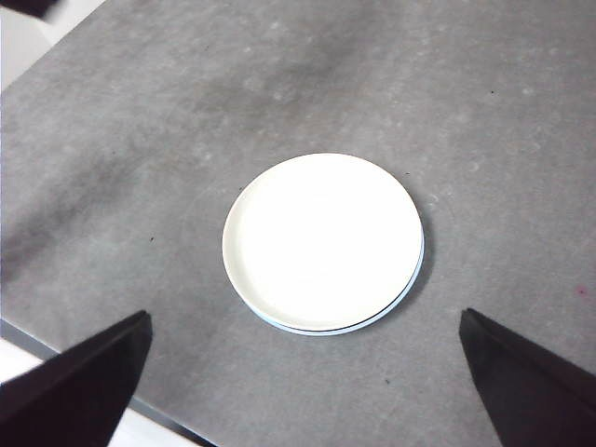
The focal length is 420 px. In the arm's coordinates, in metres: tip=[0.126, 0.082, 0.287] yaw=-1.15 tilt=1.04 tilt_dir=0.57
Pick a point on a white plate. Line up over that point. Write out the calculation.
White plate: at (321, 242)
Where the gripper would land: below the picture
Error right in the picture: about -0.045 m
Error up in the picture: about 0.206 m
Picture right, in the arm's axes = (cos(yaw), sin(yaw)) = (cos(-1.15), sin(-1.15)) = (0.408, -0.913)
Picture up, in the arm's axes = (-sin(yaw), cos(yaw)) = (0.913, 0.408)
Move = error right * picture right + error up * picture up = -0.045 * (0.408, -0.913) + 0.206 * (0.913, 0.408) = (0.170, 0.125) m
New position = tip + move = (0.126, 0.082) + (0.170, 0.125) = (0.296, 0.207) m
Length of the move = sqrt(0.170^2 + 0.125^2) = 0.211 m
Already lined up (within 0.02 m)? 0.211 >= 0.02, so no
